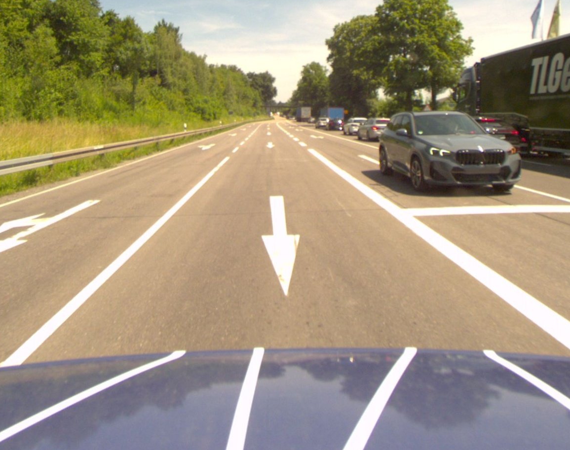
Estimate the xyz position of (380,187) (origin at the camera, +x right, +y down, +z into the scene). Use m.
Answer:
(2.17, -0.90, 10.62)

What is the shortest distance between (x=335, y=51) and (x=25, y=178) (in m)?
65.8

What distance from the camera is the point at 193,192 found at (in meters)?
10.4

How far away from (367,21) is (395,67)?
91.1 ft

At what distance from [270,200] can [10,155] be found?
1041cm

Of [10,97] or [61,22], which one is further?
[61,22]

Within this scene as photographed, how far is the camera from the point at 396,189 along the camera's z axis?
33.6ft

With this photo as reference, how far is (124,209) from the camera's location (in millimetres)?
8615

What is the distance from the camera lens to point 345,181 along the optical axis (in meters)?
11.5

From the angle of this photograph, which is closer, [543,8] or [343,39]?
[543,8]

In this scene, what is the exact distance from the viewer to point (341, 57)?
2751 inches

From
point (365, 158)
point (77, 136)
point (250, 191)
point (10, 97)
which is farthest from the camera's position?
point (10, 97)

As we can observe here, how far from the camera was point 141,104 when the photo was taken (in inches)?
1874

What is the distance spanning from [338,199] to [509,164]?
313cm

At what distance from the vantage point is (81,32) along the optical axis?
38486 mm

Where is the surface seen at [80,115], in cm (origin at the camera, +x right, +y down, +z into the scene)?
(-1778, -922, 3674)

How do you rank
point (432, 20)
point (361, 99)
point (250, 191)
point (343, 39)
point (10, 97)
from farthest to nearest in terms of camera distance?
point (361, 99)
point (343, 39)
point (432, 20)
point (10, 97)
point (250, 191)

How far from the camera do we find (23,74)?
36046mm

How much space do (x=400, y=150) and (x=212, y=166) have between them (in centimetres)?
767

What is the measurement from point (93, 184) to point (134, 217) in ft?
16.9

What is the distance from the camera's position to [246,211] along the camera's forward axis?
27.2 ft

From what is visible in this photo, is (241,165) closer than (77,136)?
Yes

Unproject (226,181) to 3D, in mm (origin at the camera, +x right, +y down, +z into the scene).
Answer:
(-1620, -1182, 12146)
